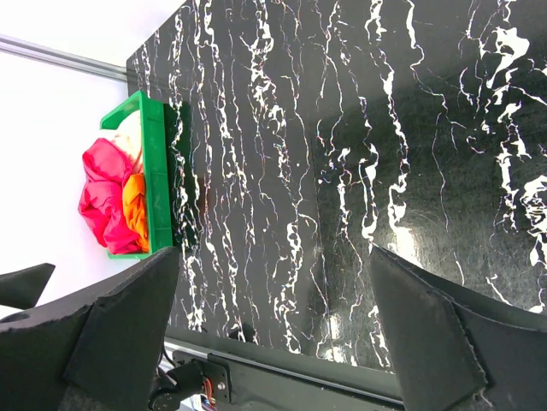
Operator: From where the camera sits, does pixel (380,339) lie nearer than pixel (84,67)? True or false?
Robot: True.
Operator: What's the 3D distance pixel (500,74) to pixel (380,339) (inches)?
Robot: 12.9in.
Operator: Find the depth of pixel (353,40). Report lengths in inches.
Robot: 17.4in.
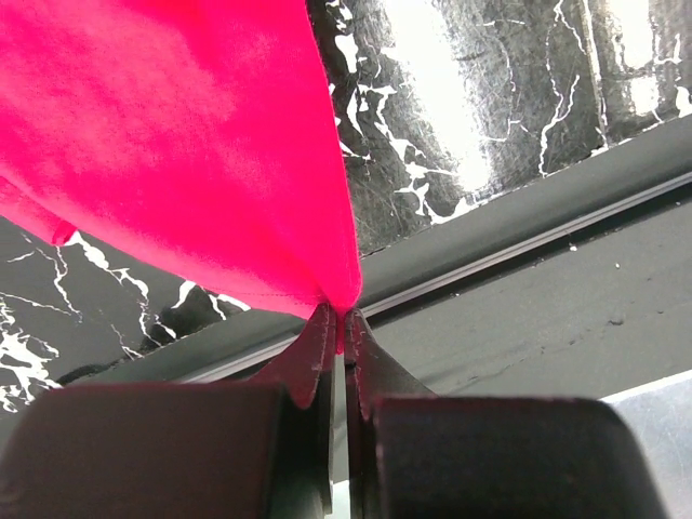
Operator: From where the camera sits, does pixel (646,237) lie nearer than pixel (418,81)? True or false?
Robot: False.
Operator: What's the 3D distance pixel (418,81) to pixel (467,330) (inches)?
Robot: 5.3in.
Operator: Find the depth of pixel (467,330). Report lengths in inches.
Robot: 9.3in.
